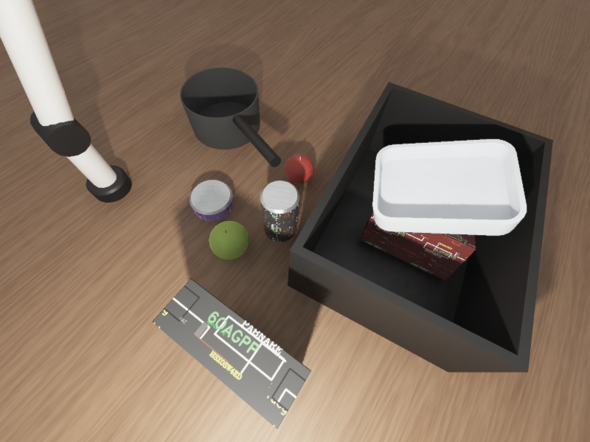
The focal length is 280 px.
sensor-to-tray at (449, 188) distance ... 46.5 cm
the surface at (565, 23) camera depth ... 101.1 cm
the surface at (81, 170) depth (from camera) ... 51.6 cm
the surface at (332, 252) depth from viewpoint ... 55.0 cm
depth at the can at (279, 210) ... 45.3 cm
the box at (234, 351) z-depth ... 27.7 cm
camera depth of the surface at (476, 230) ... 41.3 cm
